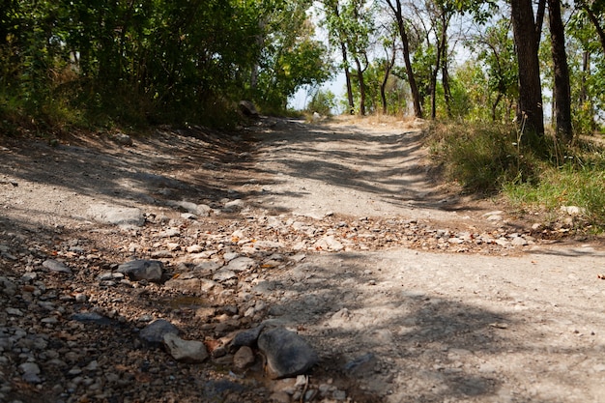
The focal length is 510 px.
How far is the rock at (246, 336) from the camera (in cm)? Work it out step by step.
Edge pixels: (230, 348), (264, 326)
Actual span: about 19.5 cm
Span in pixels = sqrt((264 - 230)^2 + (348 - 326)^2) = 40 px
Distance from the camera = focal length * actual span / span in pixels = 510 * 19.5 / 40 = 248.6 cm
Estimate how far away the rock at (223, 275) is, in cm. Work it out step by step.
Edge pixels: (212, 278), (234, 271)
Actual span: about 15.5 cm
Span in pixels = sqrt((234 - 212)^2 + (278 - 271)^2) = 23 px
Distance from the camera = focal length * actual span / span in pixels = 510 * 15.5 / 23 = 343.7 cm
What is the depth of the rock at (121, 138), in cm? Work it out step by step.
Edge pixels: (111, 136), (133, 142)
Actual span: about 33.0 cm
Span in pixels = sqrt((133 - 111)^2 + (142 - 136)^2) = 23 px
Distance from the camera = focal length * actual span / span in pixels = 510 * 33.0 / 23 = 731.7 cm
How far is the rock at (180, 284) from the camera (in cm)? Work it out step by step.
Edge pixels: (165, 282), (201, 288)
Actual span: about 23.2 cm
Span in pixels = sqrt((201 - 165)^2 + (288 - 282)^2) = 36 px
Distance from the camera = focal length * actual span / span in pixels = 510 * 23.2 / 36 = 328.7 cm
